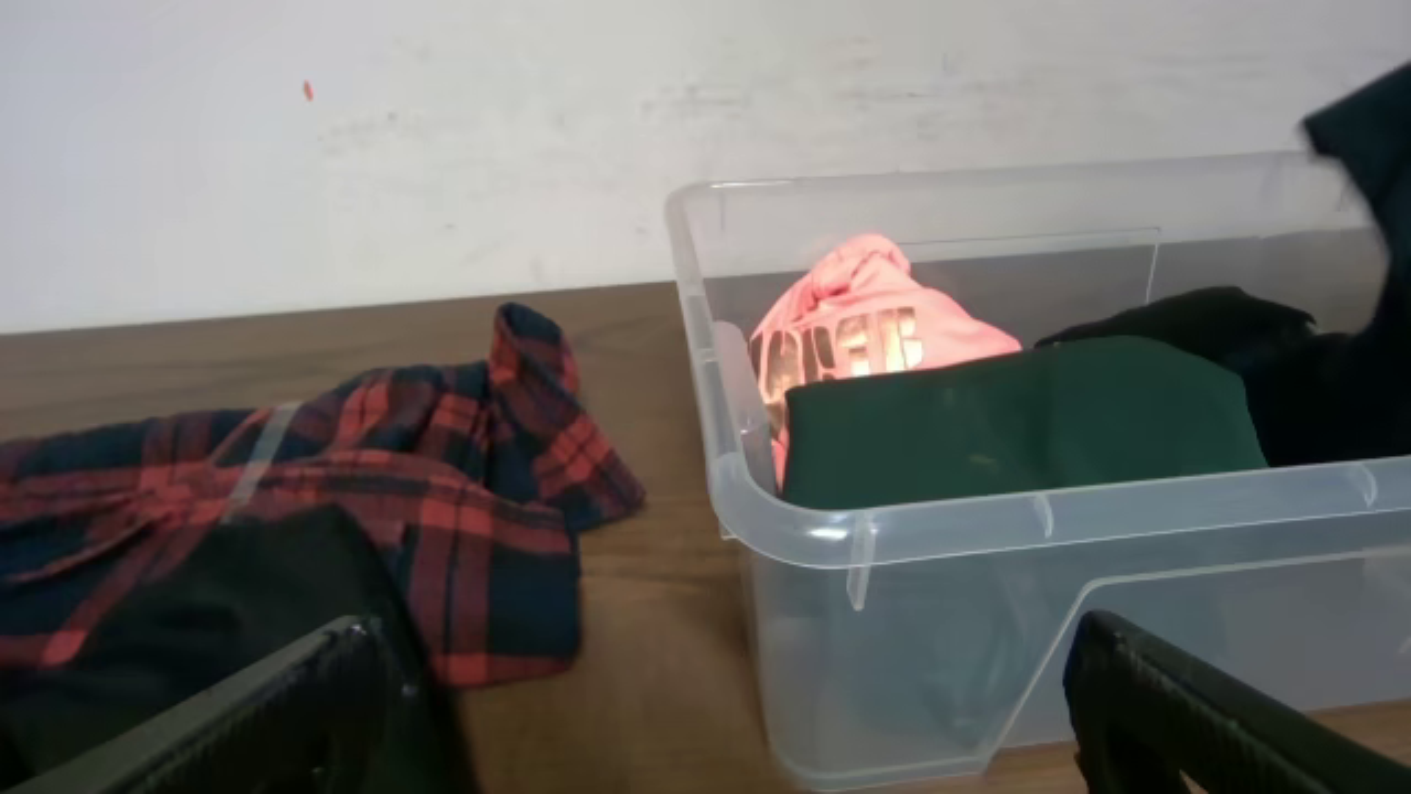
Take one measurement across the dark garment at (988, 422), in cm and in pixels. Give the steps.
True span ≈ 16.9 cm
Edge pixels: (791, 442), (1241, 398)
Span in the image = √((1241 - 791)² + (442 - 398)²) = 452 px
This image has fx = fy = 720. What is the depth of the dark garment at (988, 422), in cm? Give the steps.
Depth = focal length × true span / span in the image = 720 × 16.9 / 452 = 26.9 cm
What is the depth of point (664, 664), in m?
0.293
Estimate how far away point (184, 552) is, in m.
0.299
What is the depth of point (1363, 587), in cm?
21.1
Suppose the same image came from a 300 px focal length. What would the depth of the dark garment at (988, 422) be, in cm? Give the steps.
Depth = focal length × true span / span in the image = 300 × 16.9 / 452 = 11.2 cm
